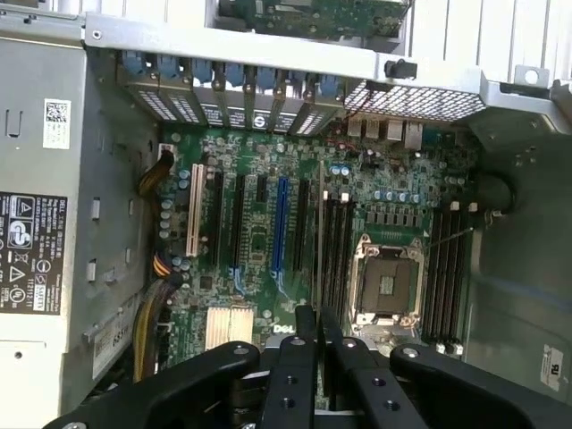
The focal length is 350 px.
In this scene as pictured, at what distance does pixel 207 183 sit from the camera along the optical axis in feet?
1.11

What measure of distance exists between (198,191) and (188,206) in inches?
0.76

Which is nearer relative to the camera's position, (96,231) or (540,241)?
(96,231)

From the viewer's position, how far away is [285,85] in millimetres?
227

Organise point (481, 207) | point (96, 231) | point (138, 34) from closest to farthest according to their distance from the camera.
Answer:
point (138, 34) → point (96, 231) → point (481, 207)

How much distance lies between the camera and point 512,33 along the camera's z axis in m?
0.40

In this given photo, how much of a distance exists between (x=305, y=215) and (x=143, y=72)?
19.0cm

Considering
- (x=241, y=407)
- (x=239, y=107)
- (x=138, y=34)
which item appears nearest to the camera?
(x=241, y=407)

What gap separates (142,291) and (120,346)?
0.187 feet

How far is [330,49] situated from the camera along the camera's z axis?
198 millimetres

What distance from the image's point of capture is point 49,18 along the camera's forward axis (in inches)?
7.24

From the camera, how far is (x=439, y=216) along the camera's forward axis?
36.6 cm

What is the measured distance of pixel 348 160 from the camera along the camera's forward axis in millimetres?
355

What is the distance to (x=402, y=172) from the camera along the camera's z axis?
35.8 cm

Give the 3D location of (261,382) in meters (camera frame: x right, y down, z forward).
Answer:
(-0.007, 0.047, 0.099)

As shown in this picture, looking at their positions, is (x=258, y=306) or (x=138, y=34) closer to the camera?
(x=138, y=34)

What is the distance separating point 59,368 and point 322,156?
0.887 ft

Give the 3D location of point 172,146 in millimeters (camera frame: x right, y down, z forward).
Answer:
(-102, -66, 317)

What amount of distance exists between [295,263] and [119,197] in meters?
0.17

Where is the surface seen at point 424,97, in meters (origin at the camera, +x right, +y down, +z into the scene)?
(0.101, -0.088, 0.255)

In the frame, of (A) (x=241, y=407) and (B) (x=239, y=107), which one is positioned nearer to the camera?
(A) (x=241, y=407)

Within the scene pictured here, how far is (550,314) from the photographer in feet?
0.93

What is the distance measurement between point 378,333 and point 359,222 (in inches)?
4.70
